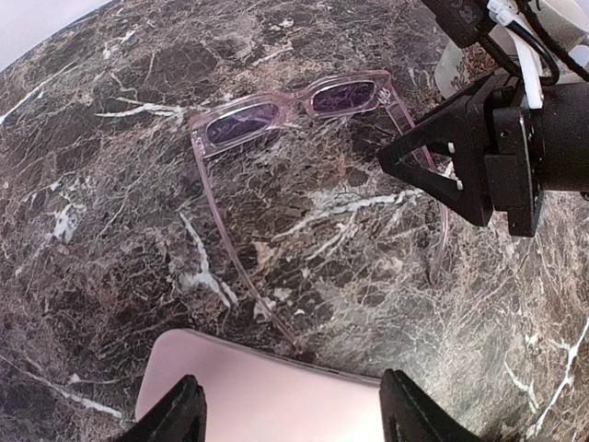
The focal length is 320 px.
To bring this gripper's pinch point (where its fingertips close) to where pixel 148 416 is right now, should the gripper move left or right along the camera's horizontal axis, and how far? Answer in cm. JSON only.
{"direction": "left", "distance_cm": 3.7}

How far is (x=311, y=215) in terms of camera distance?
8.31 inches

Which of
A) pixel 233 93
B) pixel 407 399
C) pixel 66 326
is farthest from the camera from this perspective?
pixel 233 93

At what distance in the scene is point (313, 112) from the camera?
23.5cm

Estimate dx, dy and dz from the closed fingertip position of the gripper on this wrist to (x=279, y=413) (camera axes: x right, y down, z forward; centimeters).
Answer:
(-0.6, 4.7, 5.4)

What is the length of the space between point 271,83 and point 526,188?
20.1 cm

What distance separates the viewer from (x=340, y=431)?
14.6cm

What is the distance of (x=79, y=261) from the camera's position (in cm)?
18.8

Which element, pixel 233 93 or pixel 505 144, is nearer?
pixel 505 144

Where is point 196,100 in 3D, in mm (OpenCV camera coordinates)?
(-71, -96, 231)

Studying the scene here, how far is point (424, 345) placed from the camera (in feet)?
0.627

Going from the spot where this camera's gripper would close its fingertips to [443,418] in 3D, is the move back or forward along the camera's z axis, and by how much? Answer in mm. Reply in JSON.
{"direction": "back", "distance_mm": 32}

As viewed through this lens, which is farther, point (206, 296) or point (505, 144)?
point (206, 296)

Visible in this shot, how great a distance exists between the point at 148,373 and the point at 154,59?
251mm

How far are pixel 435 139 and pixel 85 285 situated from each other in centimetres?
23.5

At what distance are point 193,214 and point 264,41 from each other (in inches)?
6.73

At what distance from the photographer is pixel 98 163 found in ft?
0.689

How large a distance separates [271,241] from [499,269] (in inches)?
7.14

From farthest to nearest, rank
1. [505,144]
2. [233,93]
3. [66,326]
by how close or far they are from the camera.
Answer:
[233,93], [66,326], [505,144]

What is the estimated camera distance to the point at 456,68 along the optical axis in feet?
0.724

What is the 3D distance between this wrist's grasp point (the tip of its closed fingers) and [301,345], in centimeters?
9.7

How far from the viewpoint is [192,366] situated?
15.0cm

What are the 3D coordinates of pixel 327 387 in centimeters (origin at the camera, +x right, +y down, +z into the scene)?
(2.2, 8.8, 15.3)

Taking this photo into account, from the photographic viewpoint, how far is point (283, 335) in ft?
0.616

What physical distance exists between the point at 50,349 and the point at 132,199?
5.01 inches

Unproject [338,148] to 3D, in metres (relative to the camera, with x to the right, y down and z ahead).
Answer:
(0.038, -0.054, 0.227)

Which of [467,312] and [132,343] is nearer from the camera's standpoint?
[132,343]
